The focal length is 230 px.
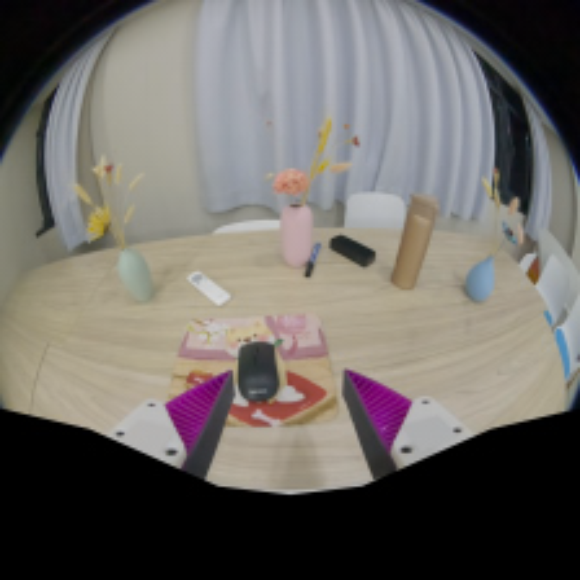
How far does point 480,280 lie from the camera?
0.393 meters

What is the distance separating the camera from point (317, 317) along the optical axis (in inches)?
16.34

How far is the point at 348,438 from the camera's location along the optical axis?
0.815 ft

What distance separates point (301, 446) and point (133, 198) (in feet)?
4.302

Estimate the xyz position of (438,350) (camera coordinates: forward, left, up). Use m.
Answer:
(0.345, -0.278, -0.115)

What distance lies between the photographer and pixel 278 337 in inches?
15.04

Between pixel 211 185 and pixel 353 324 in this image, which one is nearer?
pixel 353 324

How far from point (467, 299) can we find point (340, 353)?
1.274 feet

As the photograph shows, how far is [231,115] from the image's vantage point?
0.725 meters

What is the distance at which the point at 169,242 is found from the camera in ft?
2.201

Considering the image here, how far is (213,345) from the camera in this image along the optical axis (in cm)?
36.8

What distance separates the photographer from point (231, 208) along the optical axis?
102.8 centimetres

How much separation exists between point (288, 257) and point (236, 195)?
656 millimetres

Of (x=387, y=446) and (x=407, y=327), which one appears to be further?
(x=407, y=327)

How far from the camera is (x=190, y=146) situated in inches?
32.39

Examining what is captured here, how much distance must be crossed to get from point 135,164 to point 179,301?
937 mm

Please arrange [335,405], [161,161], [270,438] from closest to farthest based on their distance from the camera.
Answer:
[270,438]
[335,405]
[161,161]

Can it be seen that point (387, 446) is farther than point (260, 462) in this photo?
No

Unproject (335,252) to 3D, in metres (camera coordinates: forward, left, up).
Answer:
(0.593, -0.120, 0.098)

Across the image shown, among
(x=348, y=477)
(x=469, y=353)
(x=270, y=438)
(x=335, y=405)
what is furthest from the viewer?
(x=469, y=353)

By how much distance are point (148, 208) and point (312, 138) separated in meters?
0.902

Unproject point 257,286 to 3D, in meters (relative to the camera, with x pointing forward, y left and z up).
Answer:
(0.492, 0.071, 0.007)

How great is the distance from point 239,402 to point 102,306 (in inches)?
18.06
